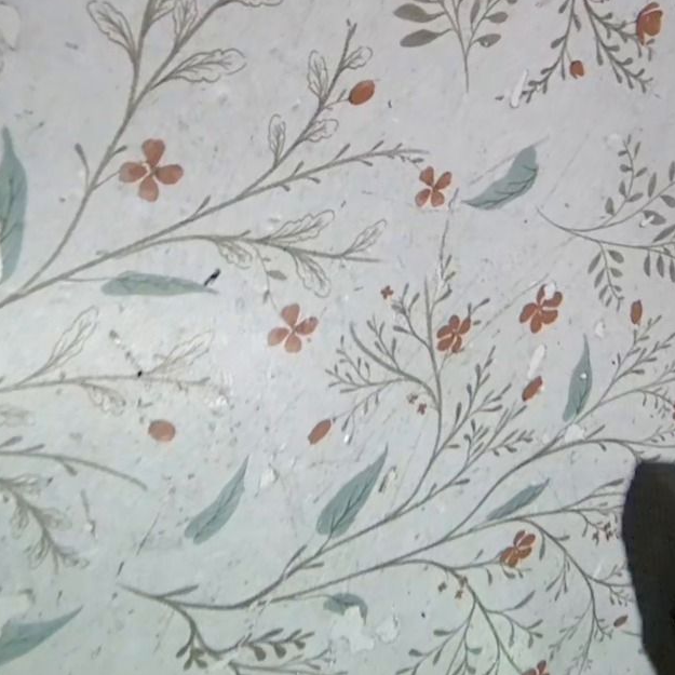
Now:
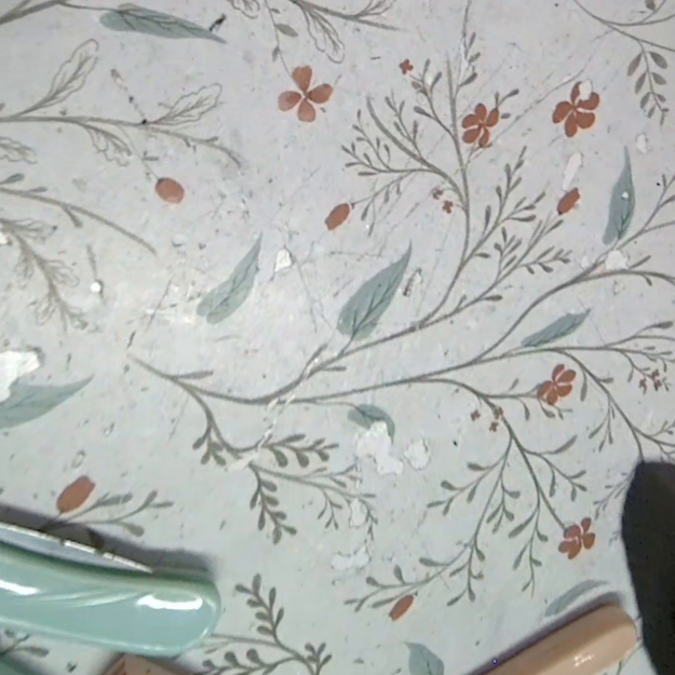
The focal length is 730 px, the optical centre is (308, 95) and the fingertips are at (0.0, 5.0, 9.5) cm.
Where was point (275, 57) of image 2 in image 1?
[266, 300]
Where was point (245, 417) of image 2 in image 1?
[227, 621]
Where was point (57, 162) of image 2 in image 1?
[55, 420]
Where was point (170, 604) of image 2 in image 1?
out of view
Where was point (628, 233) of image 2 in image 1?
[585, 408]
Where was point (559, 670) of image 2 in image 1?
out of view
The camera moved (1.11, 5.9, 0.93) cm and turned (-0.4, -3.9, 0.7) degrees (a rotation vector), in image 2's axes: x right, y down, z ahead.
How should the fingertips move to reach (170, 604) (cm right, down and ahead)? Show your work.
In image 1: out of view, so can't triangulate
Estimated depth ~ 21.0 cm
Right of the camera ~ -3.9 cm
Down from the camera ~ 13.8 cm
Offset = (right, down, depth) - fingertips = (-3.9, 13.8, 21.0) - (0.0, 5.0, 9.5) = (-3.9, 8.8, 11.5) cm
If I closed now, would that point be between the fingertips? no
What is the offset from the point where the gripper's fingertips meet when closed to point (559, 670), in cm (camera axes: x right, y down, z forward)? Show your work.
In image 1: out of view, so can't triangulate
Estimated depth ~ 28.0 cm
Right of the camera ~ 9.8 cm
Down from the camera ~ 20.8 cm
Offset = (right, down, depth) - fingertips = (9.8, 20.8, 28.0) - (0.0, 5.0, 9.5) = (9.8, 15.8, 18.5) cm
If I closed now, would that point be between the fingertips? no
